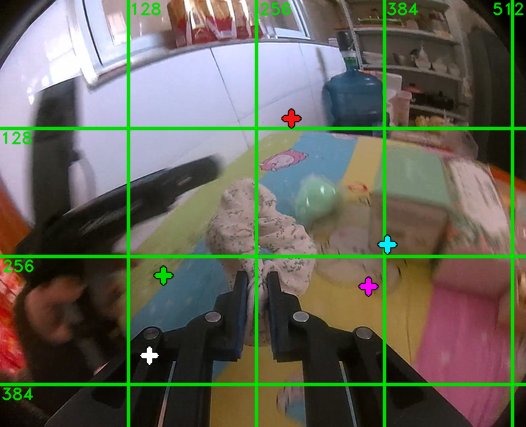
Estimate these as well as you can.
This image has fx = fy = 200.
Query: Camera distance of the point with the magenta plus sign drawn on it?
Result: 0.141 m
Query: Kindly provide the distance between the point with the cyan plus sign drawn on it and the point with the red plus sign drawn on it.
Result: 0.552 m
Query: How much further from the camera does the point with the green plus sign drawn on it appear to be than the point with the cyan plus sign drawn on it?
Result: 0.089 m
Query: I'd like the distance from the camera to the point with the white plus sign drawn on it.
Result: 0.050 m
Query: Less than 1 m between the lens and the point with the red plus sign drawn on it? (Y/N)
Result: Y
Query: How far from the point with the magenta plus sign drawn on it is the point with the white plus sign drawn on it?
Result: 0.155 m
